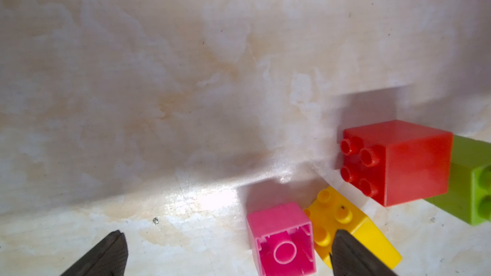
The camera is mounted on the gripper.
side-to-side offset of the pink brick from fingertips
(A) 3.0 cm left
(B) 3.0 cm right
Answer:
B
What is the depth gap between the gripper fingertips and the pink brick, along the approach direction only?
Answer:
1.5 cm
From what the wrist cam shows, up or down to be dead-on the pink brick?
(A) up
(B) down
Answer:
B
